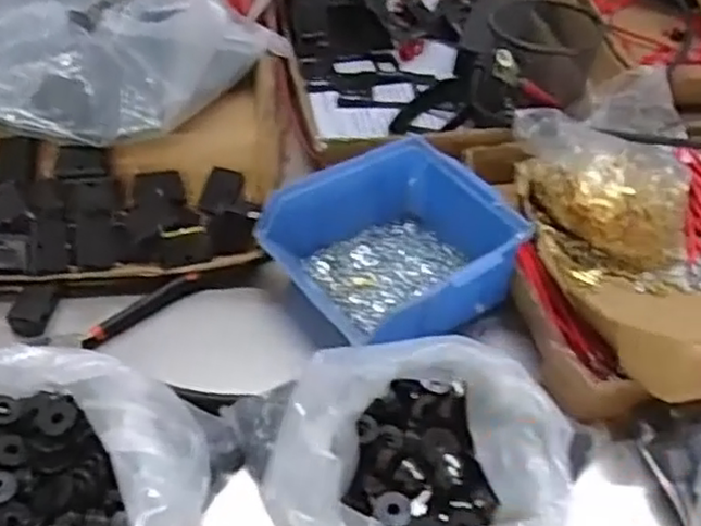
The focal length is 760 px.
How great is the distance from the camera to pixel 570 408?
0.437 m

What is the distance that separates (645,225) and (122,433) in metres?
0.352

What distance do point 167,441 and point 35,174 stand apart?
0.803 ft

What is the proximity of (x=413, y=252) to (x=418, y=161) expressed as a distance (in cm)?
6.5

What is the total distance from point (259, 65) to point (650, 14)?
1.415 ft

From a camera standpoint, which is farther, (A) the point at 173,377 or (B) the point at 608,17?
(B) the point at 608,17

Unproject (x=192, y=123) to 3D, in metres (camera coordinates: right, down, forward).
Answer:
(-0.114, -0.101, 0.551)

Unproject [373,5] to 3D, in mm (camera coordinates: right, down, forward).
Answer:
(21, -240, 714)

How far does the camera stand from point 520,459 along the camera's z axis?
0.384 metres

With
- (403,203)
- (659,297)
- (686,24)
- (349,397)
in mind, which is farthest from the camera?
(686,24)

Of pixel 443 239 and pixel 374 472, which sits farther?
pixel 443 239

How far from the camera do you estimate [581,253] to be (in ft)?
1.721

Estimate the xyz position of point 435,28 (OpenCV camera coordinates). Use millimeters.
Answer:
(85, -234, 763)

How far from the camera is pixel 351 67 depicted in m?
0.708

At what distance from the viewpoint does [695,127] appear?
0.605 m

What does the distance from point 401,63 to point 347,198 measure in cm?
24.6

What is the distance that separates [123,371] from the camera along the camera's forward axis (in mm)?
386

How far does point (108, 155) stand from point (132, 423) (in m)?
0.225

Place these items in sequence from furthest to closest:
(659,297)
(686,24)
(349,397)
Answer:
(686,24) > (659,297) > (349,397)

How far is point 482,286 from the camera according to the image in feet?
1.559

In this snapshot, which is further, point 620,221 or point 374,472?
point 620,221

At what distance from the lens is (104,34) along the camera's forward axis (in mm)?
475

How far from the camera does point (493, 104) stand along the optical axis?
640 mm
